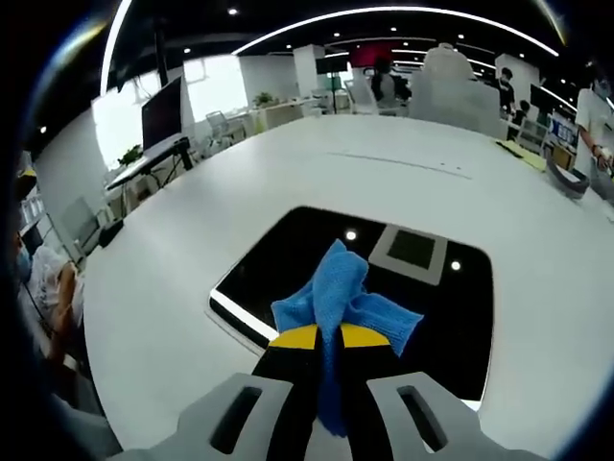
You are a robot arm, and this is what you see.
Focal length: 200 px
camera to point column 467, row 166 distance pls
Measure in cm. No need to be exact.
It's 31 centimetres away.
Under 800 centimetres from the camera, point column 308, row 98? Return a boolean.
true
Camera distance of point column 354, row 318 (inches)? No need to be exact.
4 inches.
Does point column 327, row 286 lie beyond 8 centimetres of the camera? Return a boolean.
true
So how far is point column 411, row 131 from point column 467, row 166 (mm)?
Straight line: 301 millimetres.
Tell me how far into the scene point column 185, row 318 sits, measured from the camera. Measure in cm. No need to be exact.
Depth: 15 centimetres.
